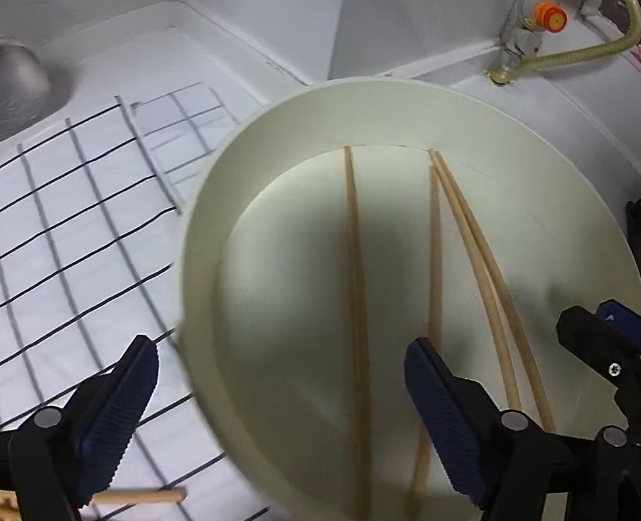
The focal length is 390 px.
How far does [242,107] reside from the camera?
1.036ft

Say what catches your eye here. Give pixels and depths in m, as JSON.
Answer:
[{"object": "checked cloth", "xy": [31, 228], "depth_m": 0.225}, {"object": "cream round bowl", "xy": [207, 222], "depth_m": 0.187}]

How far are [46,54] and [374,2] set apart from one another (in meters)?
0.34

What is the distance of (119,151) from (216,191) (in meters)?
0.13

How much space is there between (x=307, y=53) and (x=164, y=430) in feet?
0.93

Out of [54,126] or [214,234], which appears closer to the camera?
[214,234]

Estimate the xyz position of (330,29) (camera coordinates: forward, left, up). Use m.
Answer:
(0.242, -0.011, 0.165)

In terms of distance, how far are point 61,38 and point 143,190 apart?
243 mm

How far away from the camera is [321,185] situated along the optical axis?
0.26 metres

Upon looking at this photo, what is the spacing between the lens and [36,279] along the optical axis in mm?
211

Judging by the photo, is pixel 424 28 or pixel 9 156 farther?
pixel 424 28

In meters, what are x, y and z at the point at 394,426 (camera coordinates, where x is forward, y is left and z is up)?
(0.190, -0.041, -0.088)

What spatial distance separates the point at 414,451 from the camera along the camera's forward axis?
184mm

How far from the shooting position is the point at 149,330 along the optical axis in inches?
8.37

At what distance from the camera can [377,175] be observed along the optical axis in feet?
0.89

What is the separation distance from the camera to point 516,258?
0.26 m

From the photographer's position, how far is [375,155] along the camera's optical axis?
0.28m

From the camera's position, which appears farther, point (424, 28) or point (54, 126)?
point (424, 28)
